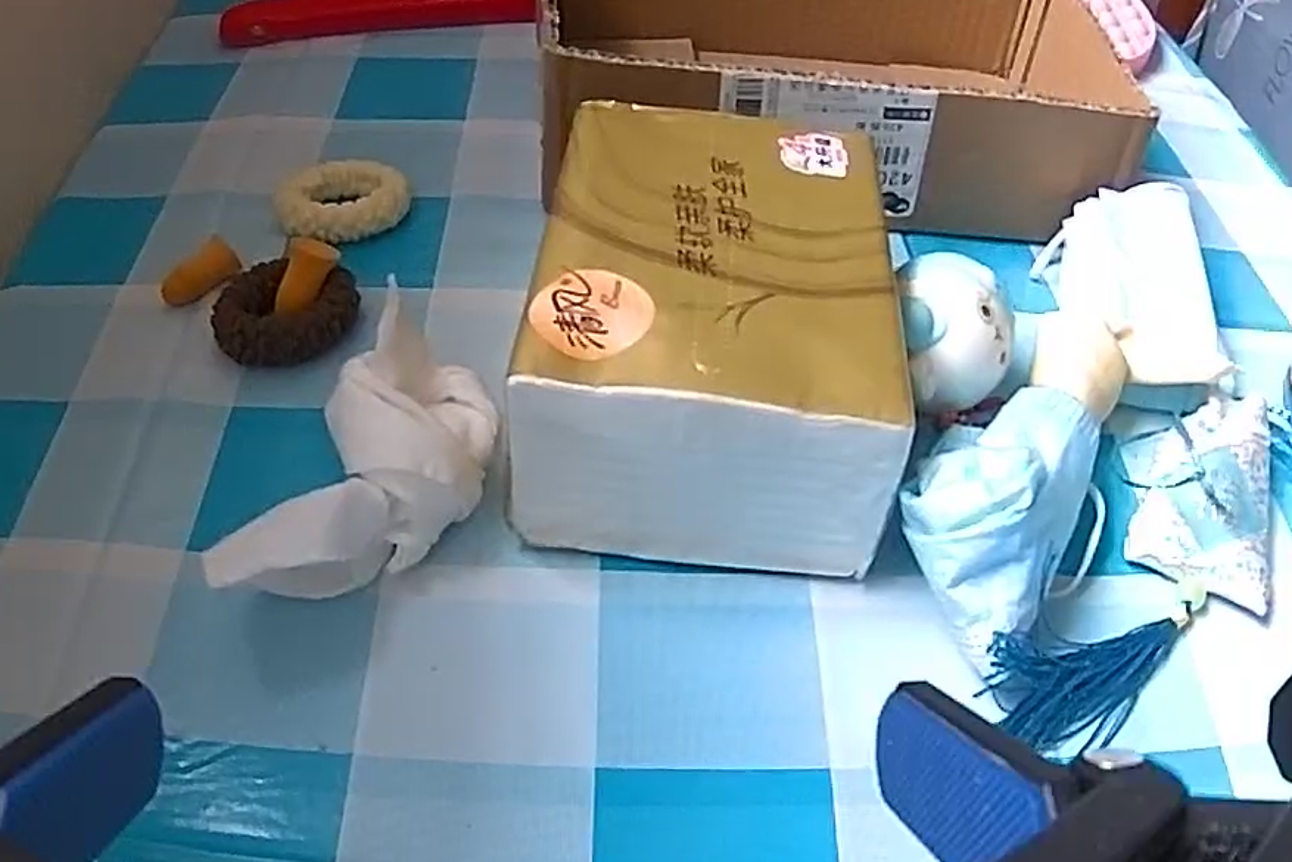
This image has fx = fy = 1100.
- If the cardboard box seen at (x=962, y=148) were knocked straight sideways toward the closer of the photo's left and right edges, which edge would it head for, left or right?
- Right.
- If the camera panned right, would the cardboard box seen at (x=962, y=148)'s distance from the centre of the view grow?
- No.
